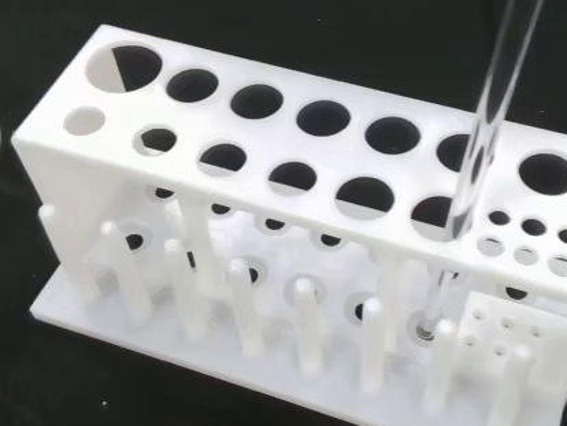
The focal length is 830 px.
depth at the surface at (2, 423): 35.6 centimeters
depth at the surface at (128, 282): 35.1 centimeters
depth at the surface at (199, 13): 50.4 centimeters
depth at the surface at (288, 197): 30.2 centimeters
